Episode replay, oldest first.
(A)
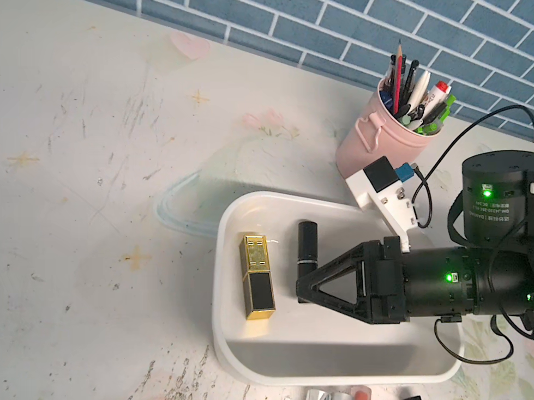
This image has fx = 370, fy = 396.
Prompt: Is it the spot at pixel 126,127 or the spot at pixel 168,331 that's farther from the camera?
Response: the spot at pixel 126,127

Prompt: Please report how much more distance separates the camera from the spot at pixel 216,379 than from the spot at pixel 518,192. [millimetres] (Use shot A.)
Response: 111 mm

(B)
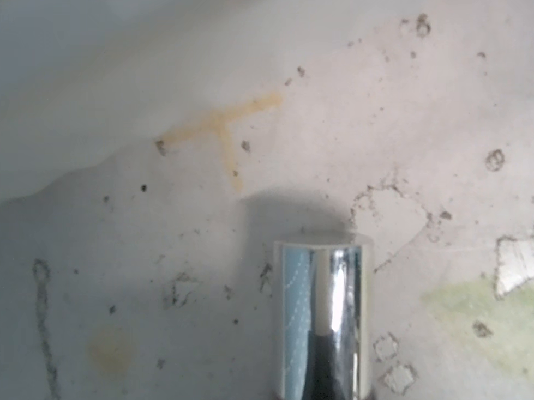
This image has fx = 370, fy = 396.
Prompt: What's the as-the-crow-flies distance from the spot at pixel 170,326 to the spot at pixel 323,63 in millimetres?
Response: 74 mm

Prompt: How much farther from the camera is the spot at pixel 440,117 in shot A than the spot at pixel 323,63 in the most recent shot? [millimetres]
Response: 327 mm

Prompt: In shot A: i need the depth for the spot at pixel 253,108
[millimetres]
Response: 504 mm

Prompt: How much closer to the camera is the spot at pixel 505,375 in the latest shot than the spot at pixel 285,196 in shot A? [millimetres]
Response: 274 mm

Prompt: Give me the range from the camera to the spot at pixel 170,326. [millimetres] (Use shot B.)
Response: 99 mm

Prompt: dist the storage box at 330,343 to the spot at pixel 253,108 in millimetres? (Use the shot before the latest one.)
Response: 299 mm

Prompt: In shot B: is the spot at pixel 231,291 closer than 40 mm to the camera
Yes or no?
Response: no

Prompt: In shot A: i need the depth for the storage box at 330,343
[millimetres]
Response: 364 mm

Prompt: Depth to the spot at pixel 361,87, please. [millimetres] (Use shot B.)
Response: 89 mm

